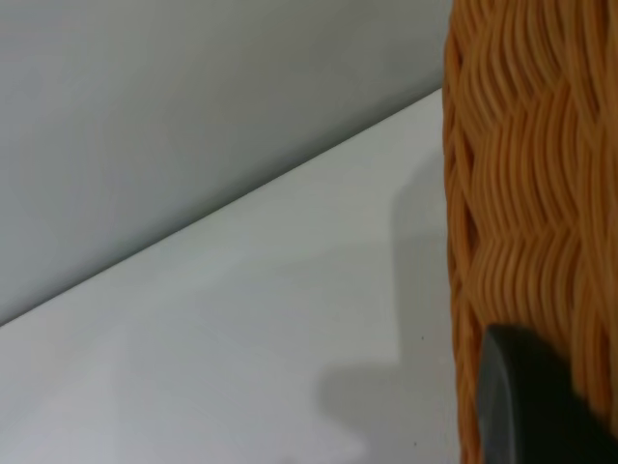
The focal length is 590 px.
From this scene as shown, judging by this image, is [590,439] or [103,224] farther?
[103,224]

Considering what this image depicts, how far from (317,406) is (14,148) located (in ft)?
0.735

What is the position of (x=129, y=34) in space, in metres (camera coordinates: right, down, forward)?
(-0.095, -0.104, 0.304)

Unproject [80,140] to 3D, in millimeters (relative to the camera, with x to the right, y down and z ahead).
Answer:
(-137, -58, 349)

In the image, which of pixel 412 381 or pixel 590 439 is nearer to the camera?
pixel 590 439

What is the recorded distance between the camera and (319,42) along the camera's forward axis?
35.4cm

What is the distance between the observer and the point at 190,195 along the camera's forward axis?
0.422m

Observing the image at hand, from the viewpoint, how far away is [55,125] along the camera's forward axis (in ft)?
1.096

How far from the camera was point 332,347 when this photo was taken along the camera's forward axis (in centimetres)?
34.1

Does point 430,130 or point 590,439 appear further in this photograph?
point 430,130

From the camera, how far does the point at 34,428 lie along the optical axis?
0.357 m

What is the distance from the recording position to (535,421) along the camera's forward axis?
0.306 feet

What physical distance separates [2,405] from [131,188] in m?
0.155

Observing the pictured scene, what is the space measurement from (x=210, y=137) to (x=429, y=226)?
0.151 meters

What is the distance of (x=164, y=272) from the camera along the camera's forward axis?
0.378 meters

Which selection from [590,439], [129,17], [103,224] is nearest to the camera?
[590,439]

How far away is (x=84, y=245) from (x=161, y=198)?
0.066m

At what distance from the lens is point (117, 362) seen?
362 mm

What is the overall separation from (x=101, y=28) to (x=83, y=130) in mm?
69

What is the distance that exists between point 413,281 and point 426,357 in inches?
1.73

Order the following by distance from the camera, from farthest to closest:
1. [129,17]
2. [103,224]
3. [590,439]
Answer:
[103,224], [129,17], [590,439]

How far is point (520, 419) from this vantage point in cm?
9.4

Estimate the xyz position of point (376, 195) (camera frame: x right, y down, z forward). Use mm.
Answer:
(38, -27, 369)
